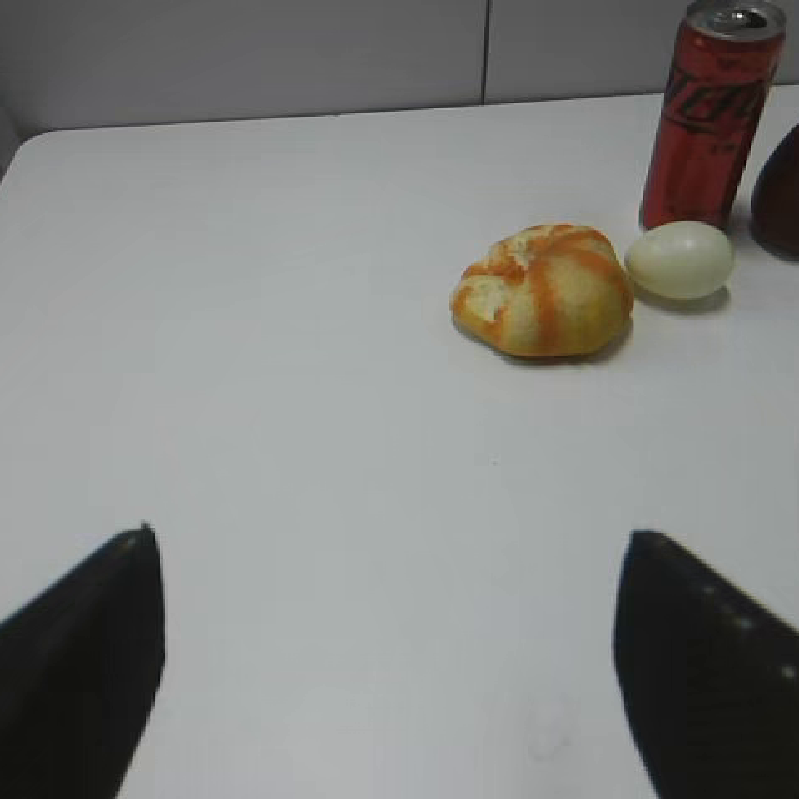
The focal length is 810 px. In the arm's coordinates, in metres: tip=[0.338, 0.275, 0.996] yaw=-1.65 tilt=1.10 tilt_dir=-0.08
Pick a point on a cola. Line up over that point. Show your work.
Cola: pixel (713, 112)
Spot straight below the gripper: below the picture
Offset right in the picture ≈ 0.192 m
Offset up in the picture ≈ 0.381 m
Picture right, in the arm's axes = (cos(yaw), sin(yaw)) = (cos(-1.65), sin(-1.65)) = (-0.079, -0.997)
Picture up, in the arm's axes = (-sin(yaw), cos(yaw)) = (0.997, -0.079)
Move = offset right · picture right + offset up · picture up = 0.192 · (-0.079, -0.997) + 0.381 · (0.997, -0.079) = (0.365, -0.222) m
New position = tip + move = (0.338, 0.275) + (0.365, -0.222) = (0.703, 0.053) m
Length of the move = √(0.365² + (-0.222)²) = 0.427 m
Lined up before moving (within 0.02 m)? 0.427 ≥ 0.02, so no
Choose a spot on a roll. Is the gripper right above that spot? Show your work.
Roll: pixel (543, 290)
Spot straight below the gripper: below the picture
Offset right in the picture ≈ 0.092 m
Offset up in the picture ≈ 0.290 m
Picture right, in the arm's axes = (cos(yaw), sin(yaw)) = (cos(-1.65), sin(-1.65)) = (-0.079, -0.997)
Picture up, in the arm's axes = (-sin(yaw), cos(yaw)) = (0.997, -0.079)
Move = offset right · picture right + offset up · picture up = 0.092 · (-0.079, -0.997) + 0.290 · (0.997, -0.079) = (0.282, -0.115) m
New position = tip + move = (0.338, 0.275) + (0.282, -0.115) = (0.620, 0.160) m
Length of the move = √(0.282² + (-0.115)²) = 0.305 m
Lined up (within 0.02 m)? 0.305 ≥ 0.02, so no
